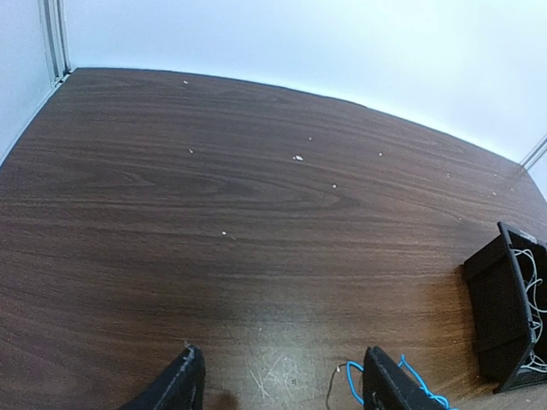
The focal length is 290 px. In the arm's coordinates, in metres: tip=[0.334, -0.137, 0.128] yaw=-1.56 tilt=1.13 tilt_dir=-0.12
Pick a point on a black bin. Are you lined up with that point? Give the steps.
Black bin: pixel (497, 275)
Where the gripper would land if lowered vertically: (240, 386)
Gap right in the image ~ 0.261 m
Gap up in the image ~ 0.090 m
Image right, in the arm's axes = (cos(yaw), sin(yaw)) = (cos(-1.56), sin(-1.56)) = (0.011, -1.000)
Image up, in the arm's axes = (-sin(yaw), cos(yaw)) = (1.000, 0.011)
Move = gap right * image right + gap up * image up = 0.261 * (0.011, -1.000) + 0.090 * (1.000, 0.011) = (0.093, -0.260) m
New position = tip + move = (0.334, -0.137) + (0.093, -0.260) = (0.427, -0.397) m
Length of the move = sqrt(0.093**2 + (-0.260)**2) = 0.276 m
Lined up (within 0.02 m)? 0.276 >= 0.02, so no
